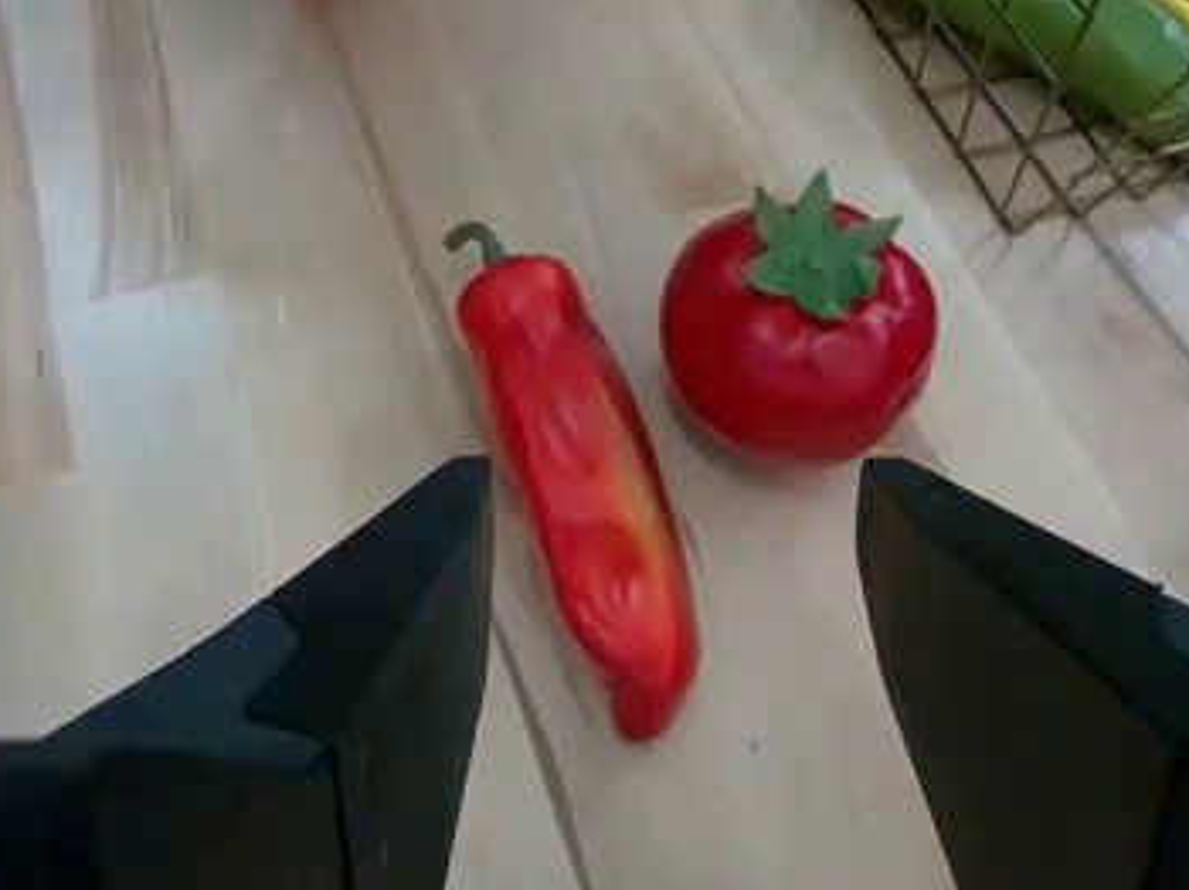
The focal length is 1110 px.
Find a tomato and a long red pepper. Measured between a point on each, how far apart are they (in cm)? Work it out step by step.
Tomato: pixel (796, 317), depth ≈ 25.7 cm
Long red pepper: pixel (579, 450), depth ≈ 26.3 cm
Offset across the image ≈ 5.9 cm
Depth offset = 26.3 - 25.7 = 0.6 cm
Total distance = √(offset across the image² + depth offset²) = √(5.9² + 0.6²) = 5.9 cm
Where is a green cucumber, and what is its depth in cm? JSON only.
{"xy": [1143, 69], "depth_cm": 35.7}
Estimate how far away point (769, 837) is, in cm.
25.4
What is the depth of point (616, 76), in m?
0.373
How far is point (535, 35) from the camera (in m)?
0.378
